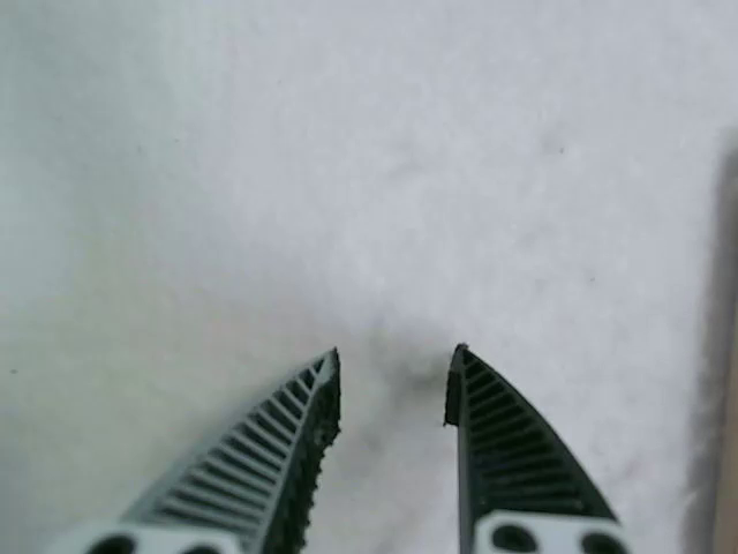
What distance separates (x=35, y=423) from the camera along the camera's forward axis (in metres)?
0.131

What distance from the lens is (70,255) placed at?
131mm

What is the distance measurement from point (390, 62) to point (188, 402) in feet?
0.317

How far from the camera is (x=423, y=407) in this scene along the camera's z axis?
126mm

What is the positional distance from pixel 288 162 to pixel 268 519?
0.082m

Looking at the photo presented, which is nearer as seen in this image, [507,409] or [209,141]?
[507,409]

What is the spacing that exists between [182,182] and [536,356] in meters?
0.096

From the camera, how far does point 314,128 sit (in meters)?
0.127

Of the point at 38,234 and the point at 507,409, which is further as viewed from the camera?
the point at 38,234

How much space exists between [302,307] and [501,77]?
7.3cm

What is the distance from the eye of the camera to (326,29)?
12.7cm

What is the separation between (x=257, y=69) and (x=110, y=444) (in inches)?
3.92

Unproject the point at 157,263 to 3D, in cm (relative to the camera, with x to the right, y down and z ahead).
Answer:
(-5.2, -0.3, 12.9)

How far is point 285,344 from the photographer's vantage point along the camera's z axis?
128 millimetres

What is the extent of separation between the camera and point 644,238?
123mm

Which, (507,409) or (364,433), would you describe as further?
(364,433)

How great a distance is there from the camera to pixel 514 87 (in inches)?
4.92

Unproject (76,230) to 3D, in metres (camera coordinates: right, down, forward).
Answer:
(-0.073, -0.012, 0.130)

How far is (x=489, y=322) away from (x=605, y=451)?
4.1 centimetres

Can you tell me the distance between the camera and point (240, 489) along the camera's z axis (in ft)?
0.267

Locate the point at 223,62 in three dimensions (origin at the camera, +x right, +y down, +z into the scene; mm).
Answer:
(-36, -53, 129)
